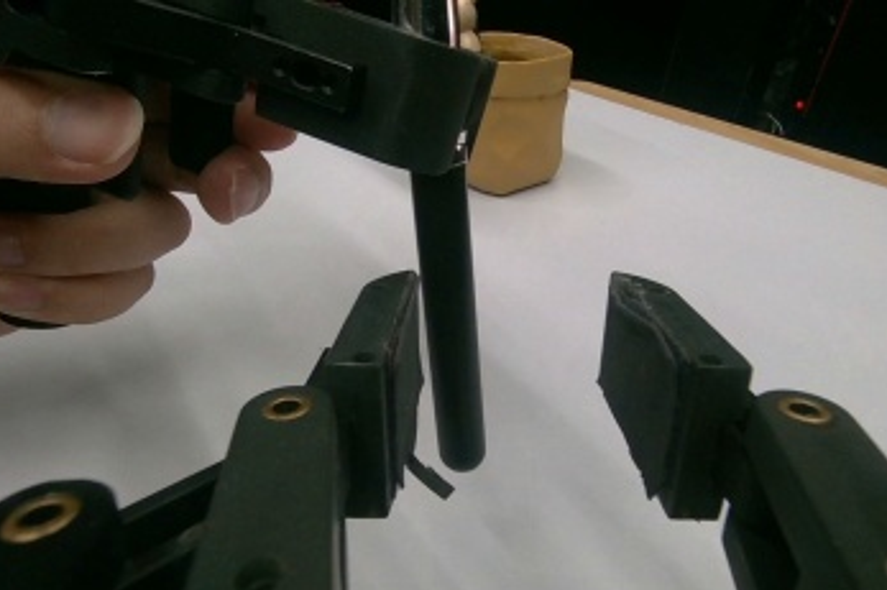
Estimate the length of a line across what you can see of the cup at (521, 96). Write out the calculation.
Physical size ≈ 10.1 cm
Endpoints: (514, 191), (526, 33)
Size in the image = √((526 − 514)² + (191 − 33)²) = 158 px
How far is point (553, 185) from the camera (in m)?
0.349
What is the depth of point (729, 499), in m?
0.075
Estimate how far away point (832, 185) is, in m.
0.357
